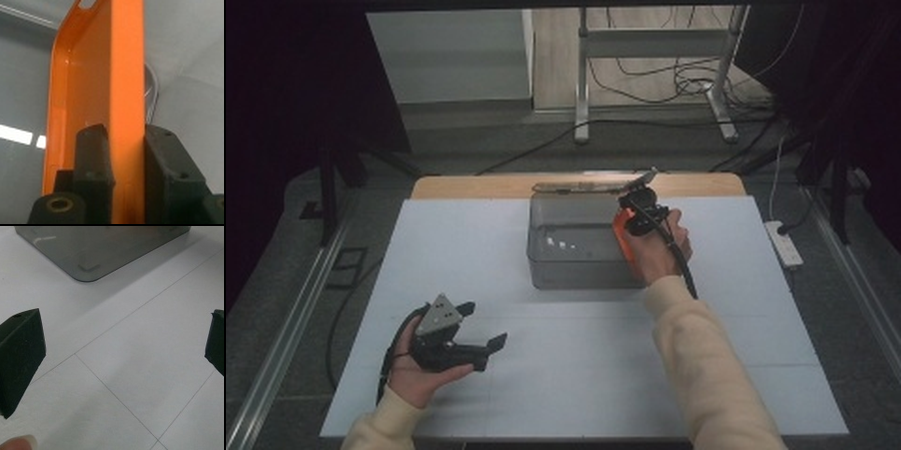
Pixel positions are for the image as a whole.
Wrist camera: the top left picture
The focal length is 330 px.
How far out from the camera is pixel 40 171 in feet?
0.53

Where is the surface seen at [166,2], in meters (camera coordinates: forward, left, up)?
(0.205, -0.032, 0.065)

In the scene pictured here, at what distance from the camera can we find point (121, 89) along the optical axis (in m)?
0.09

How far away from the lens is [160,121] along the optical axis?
0.18m

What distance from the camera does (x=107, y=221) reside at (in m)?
0.07

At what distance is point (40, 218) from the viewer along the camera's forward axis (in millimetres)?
63

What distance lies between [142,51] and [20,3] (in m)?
0.11

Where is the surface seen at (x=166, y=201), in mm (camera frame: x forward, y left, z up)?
(73, -12, -20)

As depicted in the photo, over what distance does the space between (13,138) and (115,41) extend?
89mm

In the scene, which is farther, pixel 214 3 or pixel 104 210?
pixel 214 3

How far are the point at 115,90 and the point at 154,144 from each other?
0.02 metres

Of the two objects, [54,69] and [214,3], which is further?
[214,3]

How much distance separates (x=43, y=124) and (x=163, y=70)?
7.4cm

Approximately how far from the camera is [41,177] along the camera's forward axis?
0.16 metres

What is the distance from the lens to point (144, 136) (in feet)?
0.31

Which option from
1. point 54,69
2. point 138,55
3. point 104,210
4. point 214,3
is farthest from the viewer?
point 214,3

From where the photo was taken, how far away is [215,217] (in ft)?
0.21

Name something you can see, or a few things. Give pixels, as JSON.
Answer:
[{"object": "orange phone case", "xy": [107, 69]}]
